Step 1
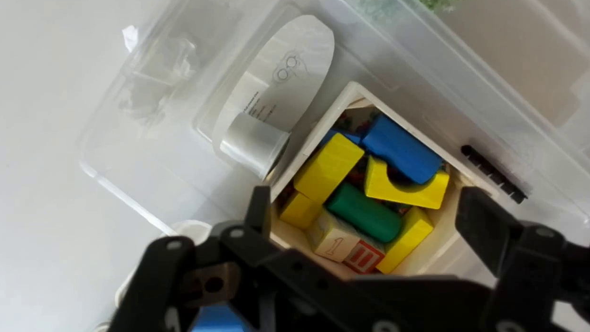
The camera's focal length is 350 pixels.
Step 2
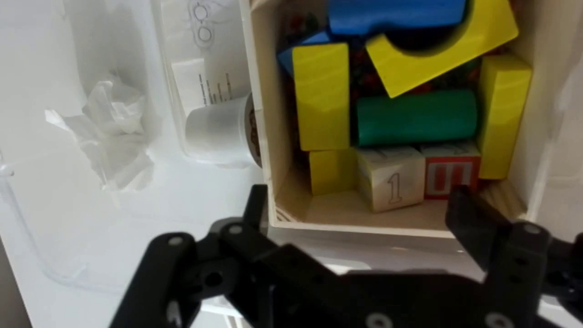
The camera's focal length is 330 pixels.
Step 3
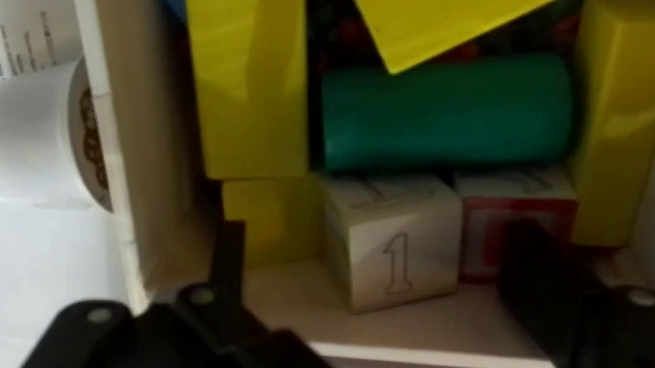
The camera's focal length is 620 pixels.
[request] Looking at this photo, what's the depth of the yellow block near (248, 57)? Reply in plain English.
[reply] The depth is 156 mm.
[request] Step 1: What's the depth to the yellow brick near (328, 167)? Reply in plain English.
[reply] It's roughly 288 mm from the lens.
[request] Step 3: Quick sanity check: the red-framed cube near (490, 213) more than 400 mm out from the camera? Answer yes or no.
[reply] No
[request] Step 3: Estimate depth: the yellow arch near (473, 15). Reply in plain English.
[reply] I'd say 144 mm.
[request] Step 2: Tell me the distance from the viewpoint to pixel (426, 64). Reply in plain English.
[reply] Looks like 164 mm.
